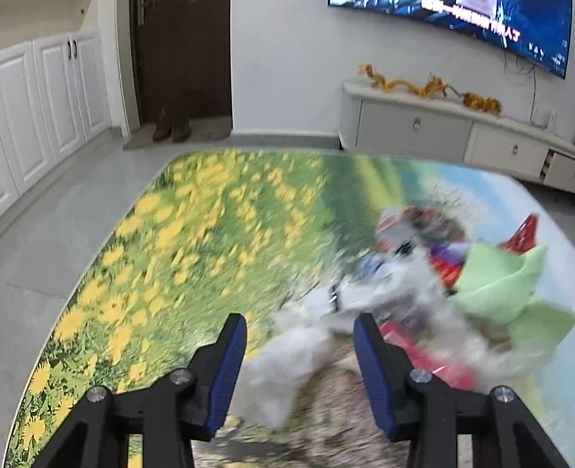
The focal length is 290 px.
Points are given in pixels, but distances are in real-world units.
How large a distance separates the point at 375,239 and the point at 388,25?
1.43 m

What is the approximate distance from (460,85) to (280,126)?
1.06 m

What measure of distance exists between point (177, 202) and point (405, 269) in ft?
0.83

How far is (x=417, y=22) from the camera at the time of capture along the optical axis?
3.590 feet

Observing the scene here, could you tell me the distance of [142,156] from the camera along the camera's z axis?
1646 millimetres

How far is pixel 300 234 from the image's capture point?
0.27 metres

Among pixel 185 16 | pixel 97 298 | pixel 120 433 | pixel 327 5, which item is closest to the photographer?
pixel 120 433

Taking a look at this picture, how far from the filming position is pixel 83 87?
150.4 cm

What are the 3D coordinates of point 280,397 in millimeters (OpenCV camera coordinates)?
(-5, 88, 141)

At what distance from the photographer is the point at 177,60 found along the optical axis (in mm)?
1833

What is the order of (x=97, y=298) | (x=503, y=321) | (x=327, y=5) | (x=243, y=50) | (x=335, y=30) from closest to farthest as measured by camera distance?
1. (x=503, y=321)
2. (x=97, y=298)
3. (x=327, y=5)
4. (x=335, y=30)
5. (x=243, y=50)

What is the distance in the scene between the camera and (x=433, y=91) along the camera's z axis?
1234mm

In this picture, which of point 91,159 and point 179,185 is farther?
point 91,159

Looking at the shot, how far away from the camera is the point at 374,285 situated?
6.98 inches

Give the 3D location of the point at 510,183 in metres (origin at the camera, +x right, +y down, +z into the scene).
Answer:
(0.375, -0.090, 0.386)

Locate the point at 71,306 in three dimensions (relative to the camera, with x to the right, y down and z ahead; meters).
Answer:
(-0.187, 0.060, 0.197)

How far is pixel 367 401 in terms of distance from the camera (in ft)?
0.49

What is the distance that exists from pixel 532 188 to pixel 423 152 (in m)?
0.97

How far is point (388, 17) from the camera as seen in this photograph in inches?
43.51

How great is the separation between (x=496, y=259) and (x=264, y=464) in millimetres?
195

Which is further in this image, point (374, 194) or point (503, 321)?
point (374, 194)

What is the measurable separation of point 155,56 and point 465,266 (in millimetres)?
2443

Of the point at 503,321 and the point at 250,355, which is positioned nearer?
the point at 503,321
